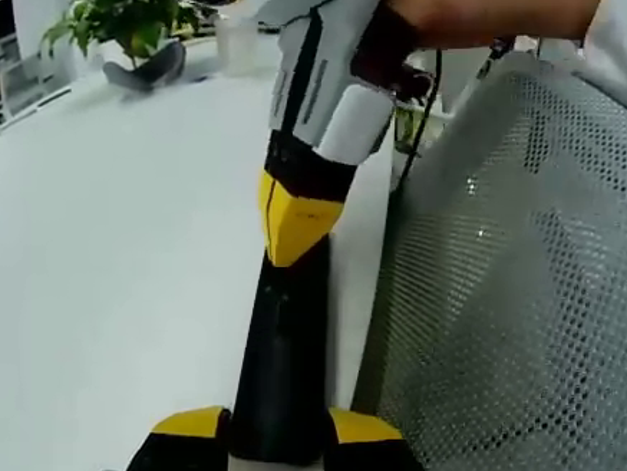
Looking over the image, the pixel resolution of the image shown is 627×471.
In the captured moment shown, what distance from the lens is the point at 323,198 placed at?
0.12 m

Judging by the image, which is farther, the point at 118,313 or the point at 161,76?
the point at 161,76

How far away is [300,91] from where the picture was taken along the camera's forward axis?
12.2cm

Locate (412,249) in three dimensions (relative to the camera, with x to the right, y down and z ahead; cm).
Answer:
(6.4, 0.8, 19.0)

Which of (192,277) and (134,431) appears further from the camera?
(192,277)

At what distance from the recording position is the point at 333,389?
0.13 m

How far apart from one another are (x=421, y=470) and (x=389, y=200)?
8.17 inches

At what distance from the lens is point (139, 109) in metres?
0.40

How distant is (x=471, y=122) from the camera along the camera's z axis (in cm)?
17.0

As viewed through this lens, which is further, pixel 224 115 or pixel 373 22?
pixel 224 115

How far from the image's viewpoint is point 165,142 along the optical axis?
1.007ft

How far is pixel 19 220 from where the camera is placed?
0.662 feet

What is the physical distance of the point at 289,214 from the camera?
0.414 feet

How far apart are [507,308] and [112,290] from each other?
0.22 metres

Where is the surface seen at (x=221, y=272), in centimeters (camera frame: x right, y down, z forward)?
(-5.6, 2.2, 17.8)

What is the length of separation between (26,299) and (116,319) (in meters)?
0.09

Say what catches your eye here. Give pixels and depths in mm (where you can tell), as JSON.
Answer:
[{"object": "plant", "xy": [124, 10]}, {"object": "chair", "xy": [537, 305]}, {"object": "remote control", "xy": [281, 362], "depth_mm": 122}]

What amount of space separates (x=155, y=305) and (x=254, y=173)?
0.15 m
